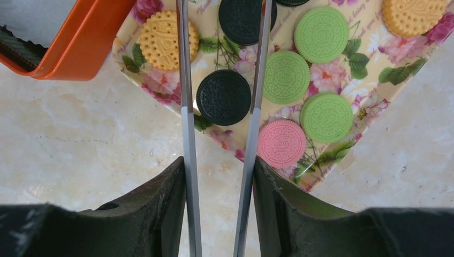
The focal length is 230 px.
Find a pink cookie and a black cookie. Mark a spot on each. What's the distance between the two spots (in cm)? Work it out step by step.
Pink cookie: at (281, 143), depth ≈ 20.6 cm
Black cookie: at (223, 97), depth ≈ 19.2 cm
Gap in the image plane ≈ 6.4 cm
Depth gap = 20.6 − 19.2 = 1.4 cm
Straight-line distance = √(gap in the image plane² + depth gap²) = √(6.4² + 1.4²) = 6.6 cm
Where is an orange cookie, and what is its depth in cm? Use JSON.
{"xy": [160, 40], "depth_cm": 18.7}
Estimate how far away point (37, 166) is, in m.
0.222
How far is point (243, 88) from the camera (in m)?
0.191
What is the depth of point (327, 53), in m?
0.189
